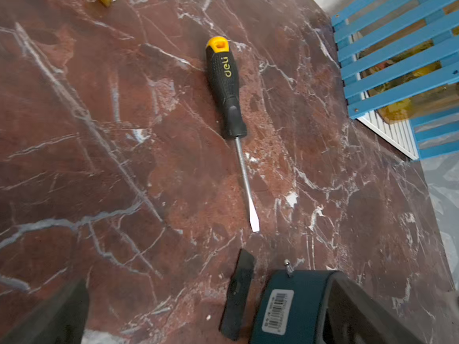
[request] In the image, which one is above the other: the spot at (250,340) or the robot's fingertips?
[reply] the robot's fingertips
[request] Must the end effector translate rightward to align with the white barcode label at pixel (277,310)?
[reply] yes
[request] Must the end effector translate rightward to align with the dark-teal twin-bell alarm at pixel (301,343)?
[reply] yes
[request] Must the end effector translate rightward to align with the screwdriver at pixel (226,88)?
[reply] yes
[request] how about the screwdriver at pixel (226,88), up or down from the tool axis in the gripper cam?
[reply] up
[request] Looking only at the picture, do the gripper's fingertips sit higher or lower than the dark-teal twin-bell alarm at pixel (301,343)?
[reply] higher
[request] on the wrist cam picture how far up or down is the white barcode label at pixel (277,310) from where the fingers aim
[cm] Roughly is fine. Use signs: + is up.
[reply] -10
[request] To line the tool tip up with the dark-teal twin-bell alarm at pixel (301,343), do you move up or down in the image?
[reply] down
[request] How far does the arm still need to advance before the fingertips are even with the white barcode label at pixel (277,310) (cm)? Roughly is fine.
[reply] 6
